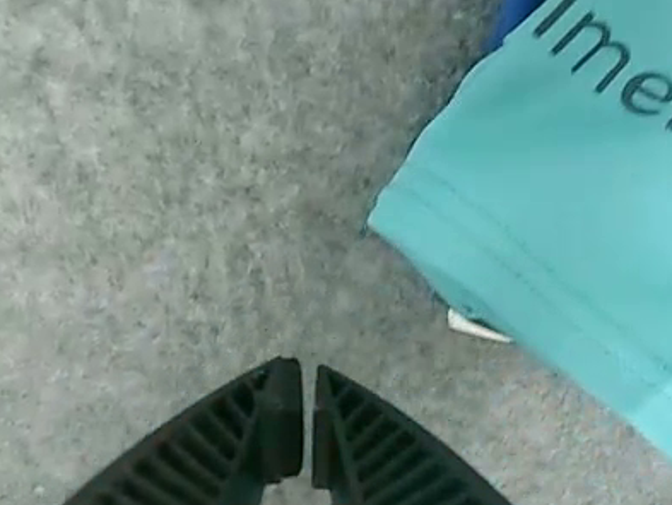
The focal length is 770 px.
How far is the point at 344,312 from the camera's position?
0.25 m

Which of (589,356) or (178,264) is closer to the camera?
(589,356)

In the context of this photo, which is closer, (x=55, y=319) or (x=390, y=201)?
(x=390, y=201)

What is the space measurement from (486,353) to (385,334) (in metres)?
0.04

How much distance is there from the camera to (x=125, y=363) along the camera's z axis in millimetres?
252

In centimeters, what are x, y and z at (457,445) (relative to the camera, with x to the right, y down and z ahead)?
(4.2, 6.7, 26.5)

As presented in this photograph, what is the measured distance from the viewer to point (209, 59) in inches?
8.93

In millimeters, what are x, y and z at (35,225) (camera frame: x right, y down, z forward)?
(-92, -8, 239)

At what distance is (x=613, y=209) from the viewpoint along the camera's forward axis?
185 millimetres

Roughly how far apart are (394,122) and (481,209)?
6.0cm

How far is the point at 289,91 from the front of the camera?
23.0 cm

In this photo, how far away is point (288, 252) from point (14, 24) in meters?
0.10

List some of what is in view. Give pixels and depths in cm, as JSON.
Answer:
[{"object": "teal shirt", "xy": [647, 172], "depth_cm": 18.4}]

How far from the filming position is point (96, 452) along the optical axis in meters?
0.26

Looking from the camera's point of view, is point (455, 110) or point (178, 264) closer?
point (455, 110)

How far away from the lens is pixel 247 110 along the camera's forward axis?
0.759 ft

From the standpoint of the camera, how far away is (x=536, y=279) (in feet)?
0.62
